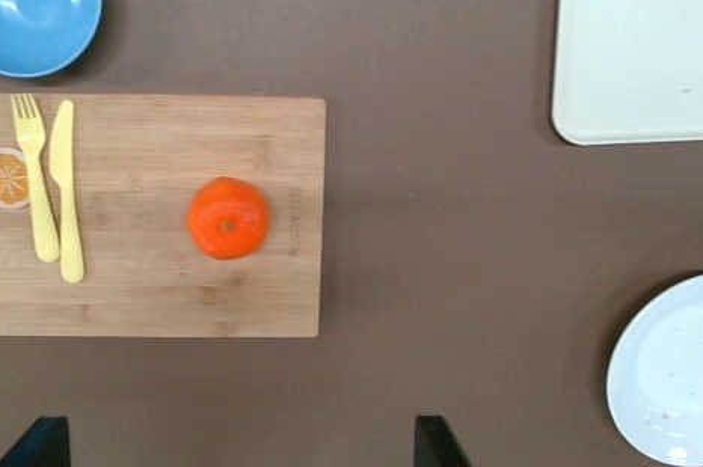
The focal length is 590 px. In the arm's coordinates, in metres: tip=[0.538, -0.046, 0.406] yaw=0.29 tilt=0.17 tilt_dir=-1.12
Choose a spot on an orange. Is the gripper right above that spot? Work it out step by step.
Orange: pixel (228, 216)
Where the gripper would land: (257, 165)
Error right in the image: about -0.025 m
Error up in the image: about -0.032 m
Image right, in the arm's axes = (cos(yaw), sin(yaw)) = (cos(0.29), sin(0.29)) = (0.958, 0.286)
Image up, in the arm's axes = (-sin(yaw), cos(yaw)) = (-0.286, 0.958)
Move = error right * image right + error up * image up = -0.025 * (0.958, 0.286) + (-0.032) * (-0.286, 0.958) = (-0.015, -0.038) m
Target = tip + move = (0.538, -0.046) + (-0.015, -0.038) = (0.523, -0.084) m
Length of the move = sqrt((-0.015)^2 + (-0.038)^2) = 0.041 m
Lined up (within 0.02 m)? 0.041 >= 0.02, so no
